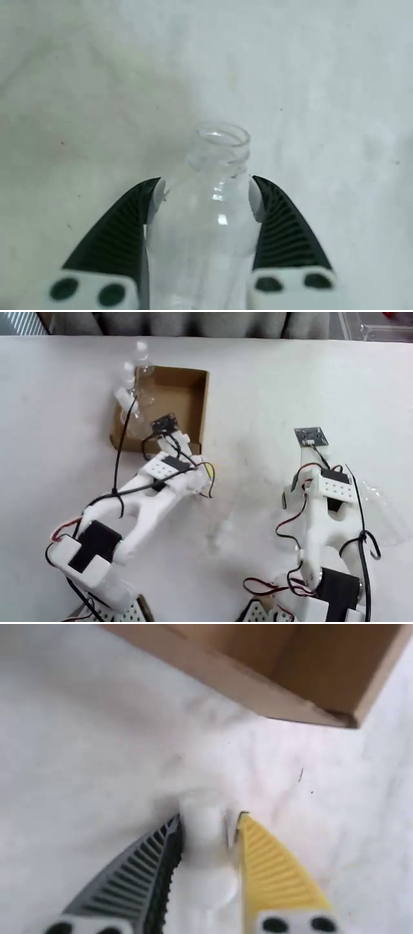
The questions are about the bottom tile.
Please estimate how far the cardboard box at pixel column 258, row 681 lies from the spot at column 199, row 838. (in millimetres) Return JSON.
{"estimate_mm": 66}
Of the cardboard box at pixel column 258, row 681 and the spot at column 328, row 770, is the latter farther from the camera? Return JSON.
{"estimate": true}
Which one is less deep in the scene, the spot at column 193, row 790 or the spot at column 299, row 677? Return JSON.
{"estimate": "spot at column 299, row 677"}
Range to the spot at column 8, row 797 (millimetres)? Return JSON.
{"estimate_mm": 111}
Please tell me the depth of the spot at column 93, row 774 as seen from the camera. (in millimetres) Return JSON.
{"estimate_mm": 117}
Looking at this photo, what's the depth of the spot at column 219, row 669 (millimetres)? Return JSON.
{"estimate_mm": 82}
